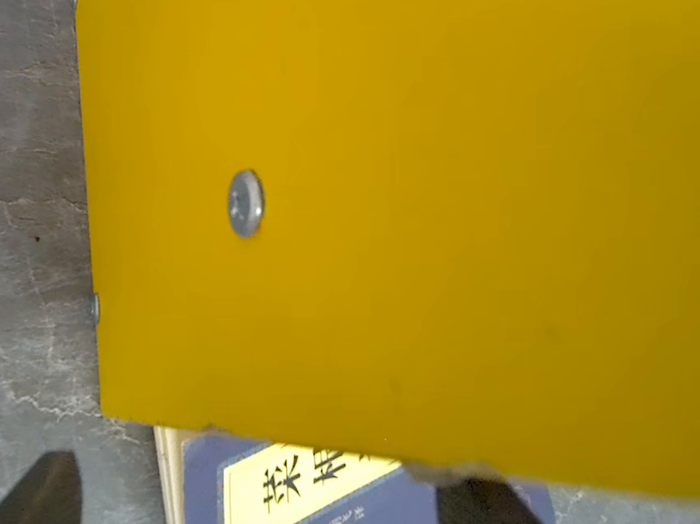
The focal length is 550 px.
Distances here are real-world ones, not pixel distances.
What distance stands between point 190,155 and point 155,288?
0.041m

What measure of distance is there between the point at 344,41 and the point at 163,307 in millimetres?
88

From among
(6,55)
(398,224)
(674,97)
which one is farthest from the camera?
(6,55)

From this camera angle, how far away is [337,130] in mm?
72

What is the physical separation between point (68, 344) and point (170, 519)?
0.067 m

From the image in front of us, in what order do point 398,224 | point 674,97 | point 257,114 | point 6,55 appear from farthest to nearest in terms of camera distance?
point 6,55, point 257,114, point 398,224, point 674,97

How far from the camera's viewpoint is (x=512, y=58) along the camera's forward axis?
51 millimetres

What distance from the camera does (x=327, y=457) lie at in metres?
0.223

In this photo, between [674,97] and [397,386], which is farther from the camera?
[397,386]

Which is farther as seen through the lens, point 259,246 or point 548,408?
point 259,246

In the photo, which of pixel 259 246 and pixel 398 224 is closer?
pixel 398 224

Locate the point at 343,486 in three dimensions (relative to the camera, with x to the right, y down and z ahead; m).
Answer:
(-0.005, 0.077, 0.225)

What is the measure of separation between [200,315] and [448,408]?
6.7 centimetres

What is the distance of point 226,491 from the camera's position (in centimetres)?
18.7

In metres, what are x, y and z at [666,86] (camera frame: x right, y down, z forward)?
(0.022, -0.012, 0.042)

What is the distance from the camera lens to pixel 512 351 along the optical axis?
0.055m

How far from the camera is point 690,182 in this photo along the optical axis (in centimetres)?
4.2

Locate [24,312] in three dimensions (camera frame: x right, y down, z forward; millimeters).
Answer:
(-119, 18, 188)

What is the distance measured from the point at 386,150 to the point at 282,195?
25 millimetres

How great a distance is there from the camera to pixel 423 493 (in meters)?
0.255

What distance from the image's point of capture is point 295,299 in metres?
0.084

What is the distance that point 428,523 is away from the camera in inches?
10.11

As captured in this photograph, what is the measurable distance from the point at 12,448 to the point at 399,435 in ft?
0.555
